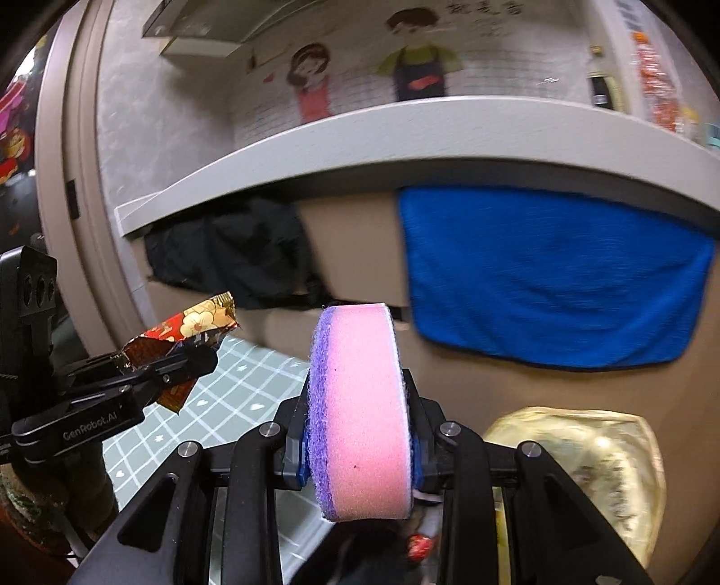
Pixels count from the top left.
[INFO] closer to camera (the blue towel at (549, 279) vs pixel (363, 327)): pixel (363, 327)
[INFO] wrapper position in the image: (184, 323)
